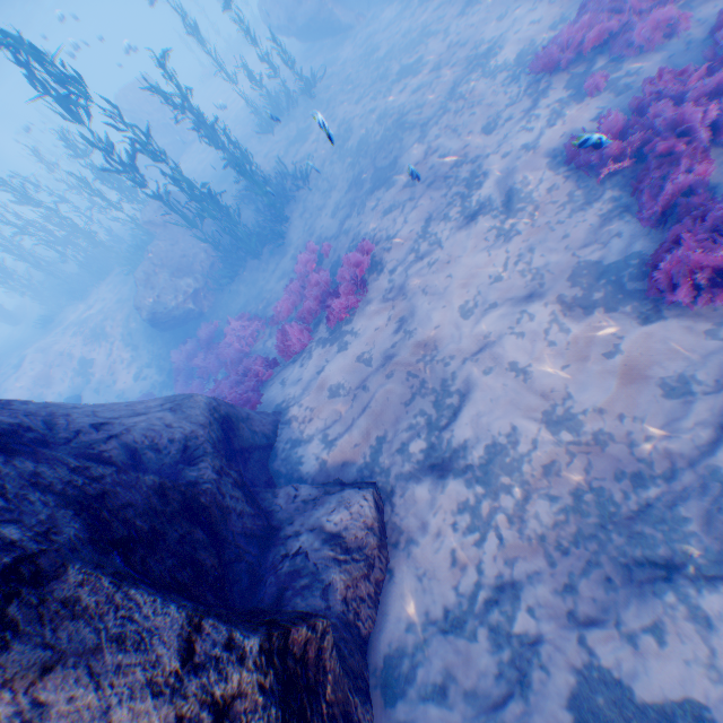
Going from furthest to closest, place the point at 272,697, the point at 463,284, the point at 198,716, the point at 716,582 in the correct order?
1. the point at 463,284
2. the point at 716,582
3. the point at 272,697
4. the point at 198,716

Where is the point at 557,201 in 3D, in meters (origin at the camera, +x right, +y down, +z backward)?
(3.63, -2.96, -6.69)

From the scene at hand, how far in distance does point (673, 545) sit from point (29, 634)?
5.47 m

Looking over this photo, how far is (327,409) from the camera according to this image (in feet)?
23.5

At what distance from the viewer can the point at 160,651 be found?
2273mm

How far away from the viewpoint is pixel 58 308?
76.7 ft

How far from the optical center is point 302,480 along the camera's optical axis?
20.7ft

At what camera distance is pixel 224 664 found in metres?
2.36

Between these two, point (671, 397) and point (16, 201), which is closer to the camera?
point (671, 397)

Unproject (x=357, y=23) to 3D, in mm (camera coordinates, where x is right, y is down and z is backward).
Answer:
(-201, -17169, -18344)

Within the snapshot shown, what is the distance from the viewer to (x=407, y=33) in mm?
14461

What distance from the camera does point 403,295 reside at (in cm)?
771

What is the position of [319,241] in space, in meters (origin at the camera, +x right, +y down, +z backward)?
(-1.42, -4.04, -12.12)

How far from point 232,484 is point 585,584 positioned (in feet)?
14.4

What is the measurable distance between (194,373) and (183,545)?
12582 millimetres

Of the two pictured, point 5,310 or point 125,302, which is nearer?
point 125,302

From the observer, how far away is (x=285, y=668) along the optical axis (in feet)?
8.76

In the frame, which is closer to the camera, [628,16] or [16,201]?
[628,16]

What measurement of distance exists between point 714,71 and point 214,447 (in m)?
9.69

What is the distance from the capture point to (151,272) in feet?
51.5

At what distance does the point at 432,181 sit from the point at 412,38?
9221 mm

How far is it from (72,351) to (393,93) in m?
18.9

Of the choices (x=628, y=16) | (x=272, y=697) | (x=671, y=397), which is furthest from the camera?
(x=628, y=16)
